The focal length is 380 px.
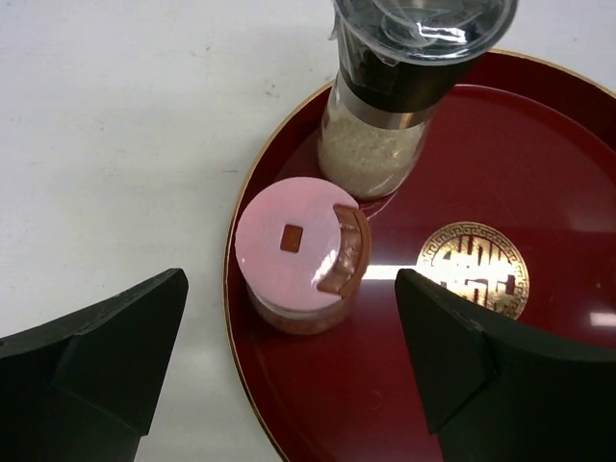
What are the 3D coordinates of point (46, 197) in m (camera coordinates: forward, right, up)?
(0.247, -0.169, 0.026)

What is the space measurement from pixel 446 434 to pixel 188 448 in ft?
0.550

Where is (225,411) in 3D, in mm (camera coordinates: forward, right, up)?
(217, -44, -102)

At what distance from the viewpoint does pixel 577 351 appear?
65 millimetres

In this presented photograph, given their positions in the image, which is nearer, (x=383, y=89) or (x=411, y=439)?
(x=383, y=89)

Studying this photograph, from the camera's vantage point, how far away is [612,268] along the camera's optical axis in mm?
237

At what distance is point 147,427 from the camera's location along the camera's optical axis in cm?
11.6

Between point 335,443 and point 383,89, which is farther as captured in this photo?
point 335,443

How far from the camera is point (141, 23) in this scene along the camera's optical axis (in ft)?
0.923

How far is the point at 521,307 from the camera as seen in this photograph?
230 millimetres

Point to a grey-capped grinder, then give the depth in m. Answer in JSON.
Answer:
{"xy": [375, 144], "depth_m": 0.185}

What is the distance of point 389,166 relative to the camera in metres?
0.204

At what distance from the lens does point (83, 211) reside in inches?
9.65

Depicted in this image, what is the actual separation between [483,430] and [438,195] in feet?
0.624

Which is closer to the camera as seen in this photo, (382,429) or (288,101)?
(382,429)

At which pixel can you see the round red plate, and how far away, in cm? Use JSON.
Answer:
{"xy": [540, 174], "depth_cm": 25.3}

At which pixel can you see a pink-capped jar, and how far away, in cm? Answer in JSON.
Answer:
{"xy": [293, 245], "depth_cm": 12.7}

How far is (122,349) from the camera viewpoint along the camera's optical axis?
3.98 inches

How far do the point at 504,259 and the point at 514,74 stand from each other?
12.8 centimetres

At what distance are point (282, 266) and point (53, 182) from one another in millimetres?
208
